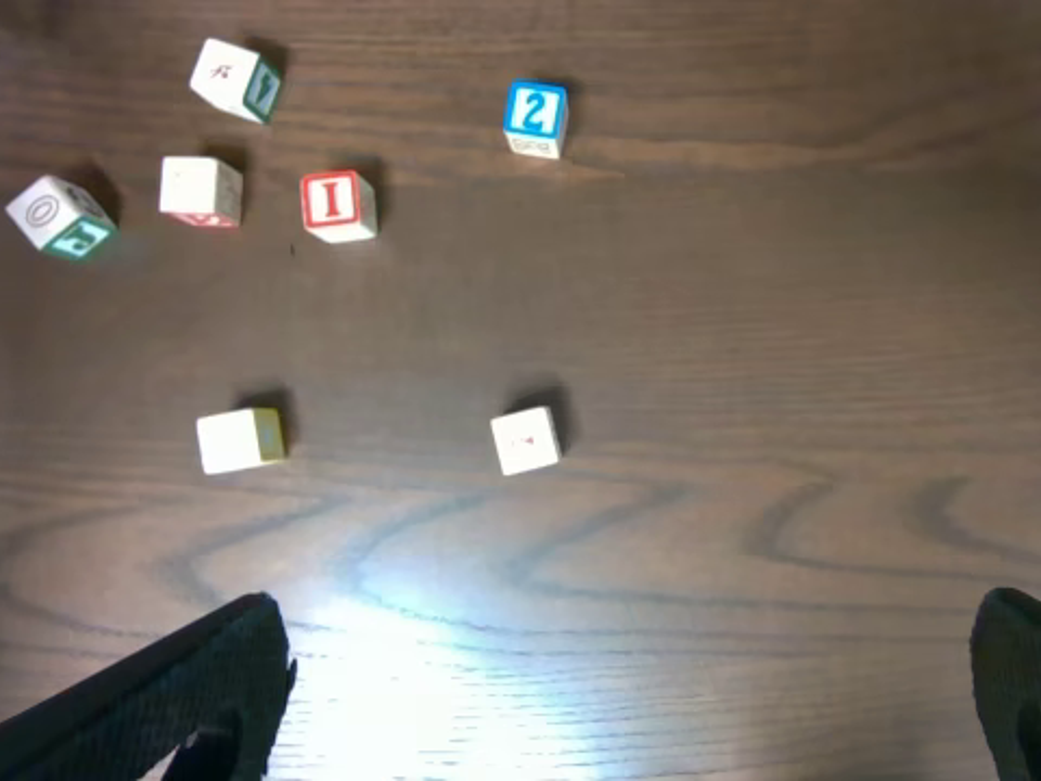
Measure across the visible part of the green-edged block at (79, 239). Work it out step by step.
True span ≈ 3.0 cm
Edges: (59, 255), (102, 222)
Apparent span = sqrt((102 - 59)^2 + (255 - 222)^2) = 54 px
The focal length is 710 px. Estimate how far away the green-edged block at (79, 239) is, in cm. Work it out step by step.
Distance = focal length * true span / apparent span = 710 * 3.0 / 54 = 39.4 cm
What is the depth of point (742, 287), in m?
0.406
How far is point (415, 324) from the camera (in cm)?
40.5
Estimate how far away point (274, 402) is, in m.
0.403
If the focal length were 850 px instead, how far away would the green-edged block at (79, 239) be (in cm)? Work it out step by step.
Distance = focal length * true span / apparent span = 850 * 3.0 / 54 = 47.2 cm
